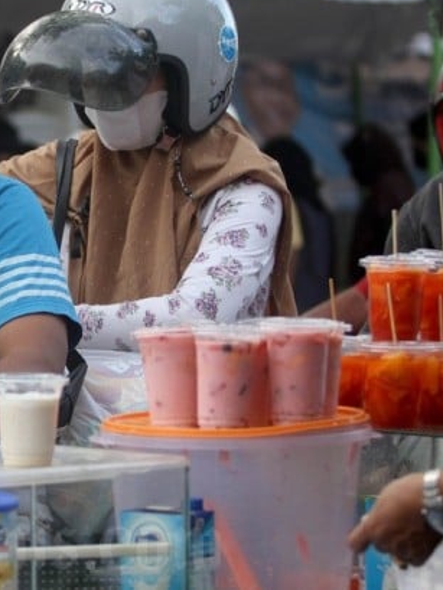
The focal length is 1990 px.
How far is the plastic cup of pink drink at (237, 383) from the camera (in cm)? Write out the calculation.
Endpoints: (232, 324), (232, 428)
Physical size ~ 18.3 cm
Size in pixels = 428 - 324 = 104 px
Distance = focal length * physical size / size in pixels = 1990 * 18.3 / 104 = 350.2 cm
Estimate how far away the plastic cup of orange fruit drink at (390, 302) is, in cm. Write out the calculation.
Endpoints: (395, 254), (395, 341)
Physical size ~ 17.4 cm
Size in pixels = 341 - 254 = 87 px
Distance = focal length * physical size / size in pixels = 1990 * 17.4 / 87 = 398.0 cm
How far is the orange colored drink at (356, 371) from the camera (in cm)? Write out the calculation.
Endpoints: (357, 335), (350, 407)
Physical size ~ 14.3 cm
Size in pixels = sqrt((357 - 350)**2 + (407 - 335)**2) = 72 px
Distance = focal length * physical size / size in pixels = 1990 * 14.3 / 72 = 395.2 cm
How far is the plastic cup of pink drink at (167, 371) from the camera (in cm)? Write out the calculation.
Endpoints: (165, 327), (170, 426)
Physical size ~ 17.9 cm
Size in pixels = sqrt((170 - 165)**2 + (426 - 327)**2) = 99 px
Distance = focal length * physical size / size in pixels = 1990 * 17.9 / 99 = 359.8 cm
